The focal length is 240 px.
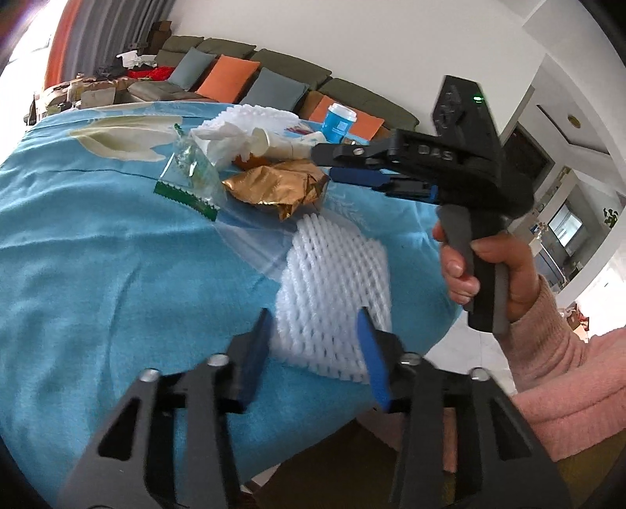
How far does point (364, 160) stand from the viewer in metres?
0.156

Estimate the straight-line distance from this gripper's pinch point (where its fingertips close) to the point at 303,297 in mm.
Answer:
13

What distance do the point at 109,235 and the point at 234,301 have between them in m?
0.091

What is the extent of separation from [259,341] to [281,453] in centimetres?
5.4

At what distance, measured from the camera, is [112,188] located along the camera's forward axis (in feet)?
0.415

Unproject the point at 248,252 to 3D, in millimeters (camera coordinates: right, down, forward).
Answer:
(-43, 0, 150)

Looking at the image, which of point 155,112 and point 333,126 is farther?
point 333,126

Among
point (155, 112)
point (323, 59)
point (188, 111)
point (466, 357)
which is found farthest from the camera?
point (323, 59)

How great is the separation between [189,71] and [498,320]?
2382 millimetres

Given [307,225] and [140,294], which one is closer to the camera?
[140,294]

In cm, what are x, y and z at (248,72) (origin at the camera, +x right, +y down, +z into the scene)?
(-48.8, -130.7, 133.8)

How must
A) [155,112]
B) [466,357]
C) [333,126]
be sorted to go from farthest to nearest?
[466,357], [333,126], [155,112]

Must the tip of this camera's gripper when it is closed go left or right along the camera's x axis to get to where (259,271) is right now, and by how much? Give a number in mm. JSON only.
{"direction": "left", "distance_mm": 34}

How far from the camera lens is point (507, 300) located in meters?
0.141

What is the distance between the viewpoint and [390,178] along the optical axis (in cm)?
22.0

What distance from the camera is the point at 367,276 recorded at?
0.168 metres

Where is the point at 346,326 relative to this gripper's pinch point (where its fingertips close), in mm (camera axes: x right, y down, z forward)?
(18, 8, 5)

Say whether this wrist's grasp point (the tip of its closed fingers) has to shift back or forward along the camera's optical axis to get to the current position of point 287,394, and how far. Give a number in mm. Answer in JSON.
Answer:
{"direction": "back", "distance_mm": 31}

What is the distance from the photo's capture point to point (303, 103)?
4.572 feet

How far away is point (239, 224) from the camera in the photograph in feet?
0.540

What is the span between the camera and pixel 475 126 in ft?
0.410

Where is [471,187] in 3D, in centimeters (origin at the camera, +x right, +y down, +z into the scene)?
(10.1, -4.2, 12.9)

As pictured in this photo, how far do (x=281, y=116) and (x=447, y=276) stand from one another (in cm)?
23.8

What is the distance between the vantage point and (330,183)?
28.2 centimetres

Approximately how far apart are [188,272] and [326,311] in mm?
82

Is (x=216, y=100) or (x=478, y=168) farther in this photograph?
(x=216, y=100)

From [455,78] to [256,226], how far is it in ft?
0.656
